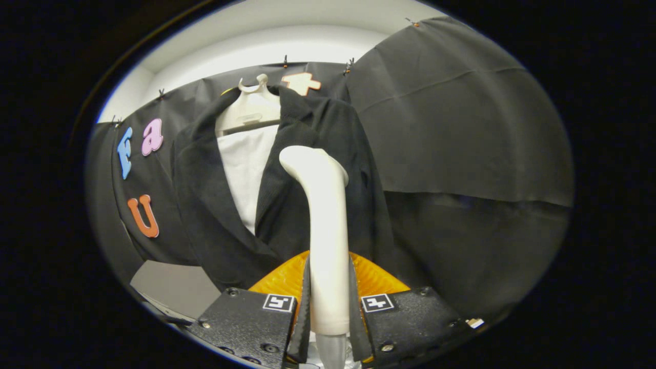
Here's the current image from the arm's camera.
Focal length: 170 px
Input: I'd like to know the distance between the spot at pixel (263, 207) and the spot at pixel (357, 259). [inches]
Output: 6.5
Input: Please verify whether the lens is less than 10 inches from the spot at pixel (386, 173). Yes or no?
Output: No.
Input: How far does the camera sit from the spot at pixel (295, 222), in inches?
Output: 9.9
